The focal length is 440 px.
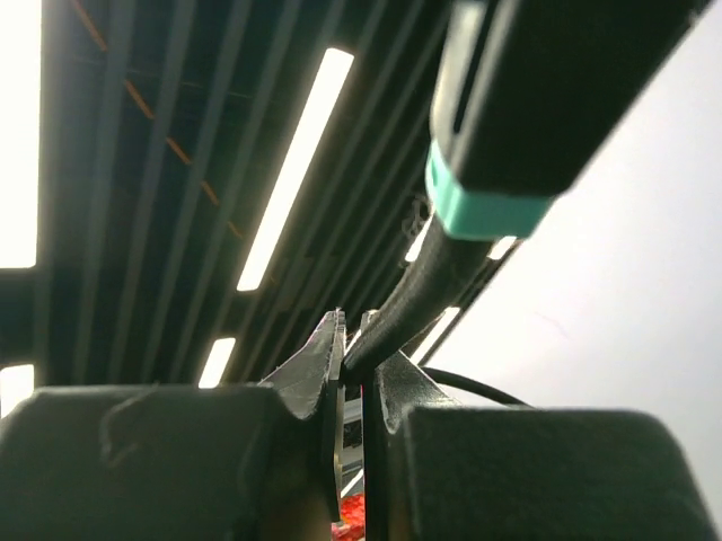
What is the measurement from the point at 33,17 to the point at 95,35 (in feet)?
0.54

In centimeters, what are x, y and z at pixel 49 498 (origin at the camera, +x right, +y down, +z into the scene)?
(-2.1, 1.5, 3.0)

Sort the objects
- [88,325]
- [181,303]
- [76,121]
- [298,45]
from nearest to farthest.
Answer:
[76,121]
[298,45]
[88,325]
[181,303]

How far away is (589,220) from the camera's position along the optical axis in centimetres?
61.8

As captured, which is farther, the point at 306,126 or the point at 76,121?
the point at 306,126

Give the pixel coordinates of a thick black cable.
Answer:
(423, 282)

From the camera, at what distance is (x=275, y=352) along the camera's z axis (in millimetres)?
2511

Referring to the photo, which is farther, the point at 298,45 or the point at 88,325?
the point at 88,325

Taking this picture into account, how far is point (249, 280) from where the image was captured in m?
1.91

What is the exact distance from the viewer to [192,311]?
1934 mm

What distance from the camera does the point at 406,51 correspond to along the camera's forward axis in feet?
5.34

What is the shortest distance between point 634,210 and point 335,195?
148.5 cm

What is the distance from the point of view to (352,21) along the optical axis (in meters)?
1.42

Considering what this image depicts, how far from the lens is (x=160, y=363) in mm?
2159

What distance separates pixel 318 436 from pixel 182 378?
2.50 metres

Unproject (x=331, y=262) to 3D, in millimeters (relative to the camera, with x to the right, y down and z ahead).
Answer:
(-159, -40, 2225)

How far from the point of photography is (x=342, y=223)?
6.517 feet

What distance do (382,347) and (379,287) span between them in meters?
2.42
